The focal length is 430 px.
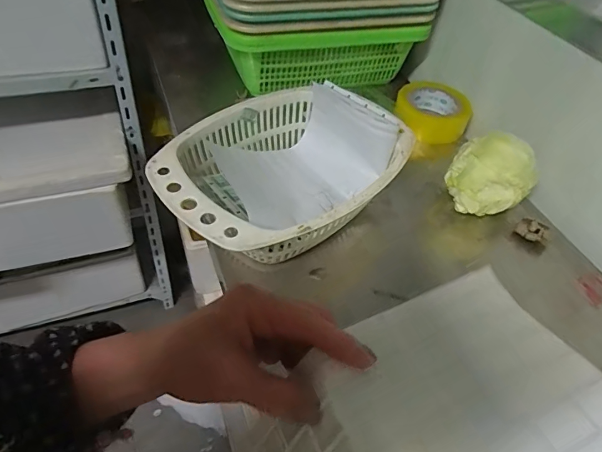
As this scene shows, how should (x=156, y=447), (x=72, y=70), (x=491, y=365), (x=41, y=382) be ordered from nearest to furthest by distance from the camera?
(x=491, y=365) < (x=41, y=382) < (x=72, y=70) < (x=156, y=447)

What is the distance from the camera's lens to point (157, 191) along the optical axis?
0.426 metres

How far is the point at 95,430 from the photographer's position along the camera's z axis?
30.2 cm

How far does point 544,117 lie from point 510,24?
14.8cm

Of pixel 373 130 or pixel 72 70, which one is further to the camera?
pixel 72 70

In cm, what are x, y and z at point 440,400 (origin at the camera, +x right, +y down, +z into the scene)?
(7.8, 9.7, 23.8)

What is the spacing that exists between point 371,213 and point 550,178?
9.78 inches

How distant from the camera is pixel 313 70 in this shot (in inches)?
28.58

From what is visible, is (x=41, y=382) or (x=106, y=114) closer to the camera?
(x=41, y=382)

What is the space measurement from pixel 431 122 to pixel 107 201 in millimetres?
711

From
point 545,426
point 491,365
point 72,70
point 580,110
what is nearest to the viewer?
point 545,426

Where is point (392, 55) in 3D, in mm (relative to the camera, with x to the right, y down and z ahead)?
(161, -299, 752)

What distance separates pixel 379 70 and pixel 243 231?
0.500 meters

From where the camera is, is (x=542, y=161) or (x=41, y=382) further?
(x=542, y=161)

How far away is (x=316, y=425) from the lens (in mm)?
247

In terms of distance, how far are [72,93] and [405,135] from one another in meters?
0.717

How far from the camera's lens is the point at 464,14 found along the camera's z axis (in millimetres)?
690

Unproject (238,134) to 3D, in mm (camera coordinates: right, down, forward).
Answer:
(-83, -122, 569)

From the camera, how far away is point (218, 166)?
1.841 feet

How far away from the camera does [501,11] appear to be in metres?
0.616

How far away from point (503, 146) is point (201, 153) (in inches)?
14.80

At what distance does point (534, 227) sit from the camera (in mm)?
550

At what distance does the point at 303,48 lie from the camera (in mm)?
673
